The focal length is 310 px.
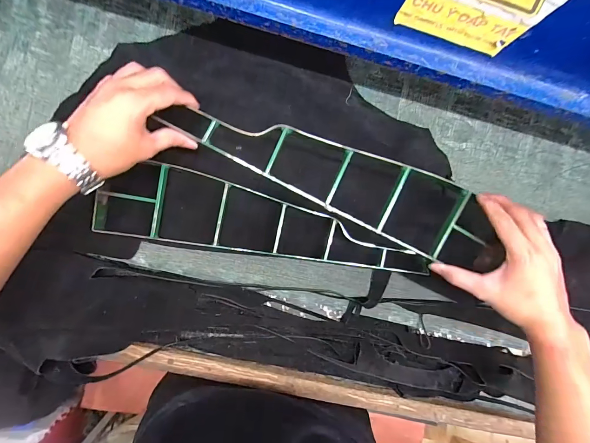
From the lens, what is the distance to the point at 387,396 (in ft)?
1.551

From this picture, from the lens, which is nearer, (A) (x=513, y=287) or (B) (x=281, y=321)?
(A) (x=513, y=287)

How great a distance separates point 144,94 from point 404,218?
0.394 meters

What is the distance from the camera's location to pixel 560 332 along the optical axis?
32.7cm

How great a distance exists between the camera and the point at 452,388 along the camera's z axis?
1.642ft

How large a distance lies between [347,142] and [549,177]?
1.127ft

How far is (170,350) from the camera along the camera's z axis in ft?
1.473

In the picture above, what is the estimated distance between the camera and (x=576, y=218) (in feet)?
1.678

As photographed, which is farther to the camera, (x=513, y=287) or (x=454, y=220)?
(x=454, y=220)

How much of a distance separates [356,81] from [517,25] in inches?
8.40

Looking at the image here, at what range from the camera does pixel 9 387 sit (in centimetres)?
99.4

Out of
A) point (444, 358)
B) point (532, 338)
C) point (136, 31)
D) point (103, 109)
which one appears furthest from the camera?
point (444, 358)

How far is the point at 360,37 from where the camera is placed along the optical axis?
359 mm

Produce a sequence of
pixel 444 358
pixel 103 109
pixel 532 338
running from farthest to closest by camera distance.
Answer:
pixel 444 358 > pixel 532 338 > pixel 103 109

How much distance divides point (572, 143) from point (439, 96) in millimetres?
243

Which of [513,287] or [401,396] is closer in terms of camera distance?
[513,287]

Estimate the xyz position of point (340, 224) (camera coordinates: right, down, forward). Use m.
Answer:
(0.065, 0.005, 0.441)

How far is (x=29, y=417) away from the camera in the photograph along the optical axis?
3.451ft

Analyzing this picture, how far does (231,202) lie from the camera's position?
1.455 feet

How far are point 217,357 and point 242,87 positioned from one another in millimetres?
404

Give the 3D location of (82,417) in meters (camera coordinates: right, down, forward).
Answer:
(-0.907, 0.837, 1.313)

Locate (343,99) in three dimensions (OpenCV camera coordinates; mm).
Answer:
(75, -185, 468)

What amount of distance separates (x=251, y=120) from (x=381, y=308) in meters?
0.351
